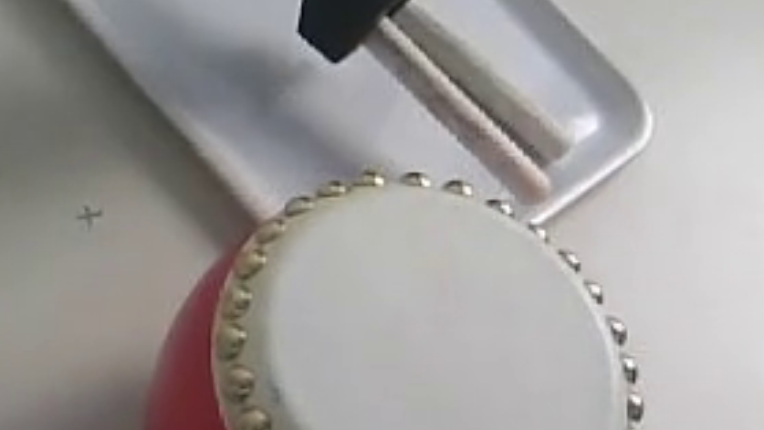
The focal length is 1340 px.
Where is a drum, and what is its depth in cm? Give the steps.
Position in the image: (395, 365)
Edge pixels: (145, 424), (636, 377)
Span in the image = √((636 - 145)² + (424 - 377)²) = 493 px
Real span ≈ 13.9 cm
Depth = focal length · real span / span in the image = 1340 · 13.9 / 493 = 37.8 cm
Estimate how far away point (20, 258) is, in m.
0.446
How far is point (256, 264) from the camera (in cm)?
35.2
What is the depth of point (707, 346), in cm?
53.3
